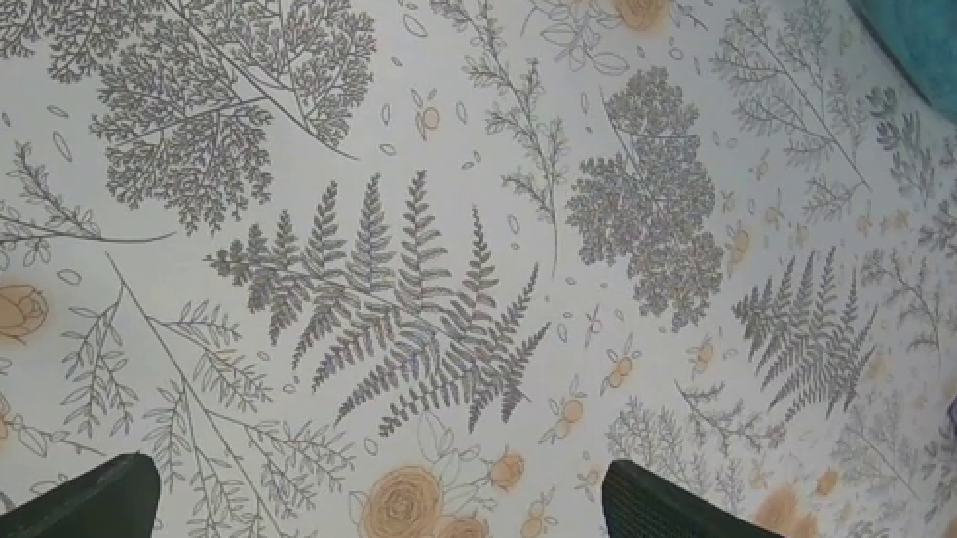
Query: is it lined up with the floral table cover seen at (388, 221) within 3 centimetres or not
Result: No
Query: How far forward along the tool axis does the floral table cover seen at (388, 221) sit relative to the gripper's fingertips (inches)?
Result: Roughly 5.9 inches
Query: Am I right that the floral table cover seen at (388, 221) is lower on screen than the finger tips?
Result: No
